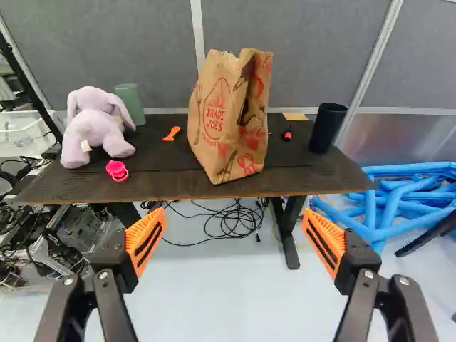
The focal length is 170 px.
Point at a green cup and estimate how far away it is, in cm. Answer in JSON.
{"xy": [130, 102], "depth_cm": 73.2}
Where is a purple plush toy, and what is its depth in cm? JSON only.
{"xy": [95, 127], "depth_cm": 54.4}
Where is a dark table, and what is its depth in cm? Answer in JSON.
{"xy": [167, 172], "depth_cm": 56.7}
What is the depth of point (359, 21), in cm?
78.3
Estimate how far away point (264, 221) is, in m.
1.180
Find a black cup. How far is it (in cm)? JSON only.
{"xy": [328, 127], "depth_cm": 58.1}
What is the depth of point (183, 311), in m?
0.804
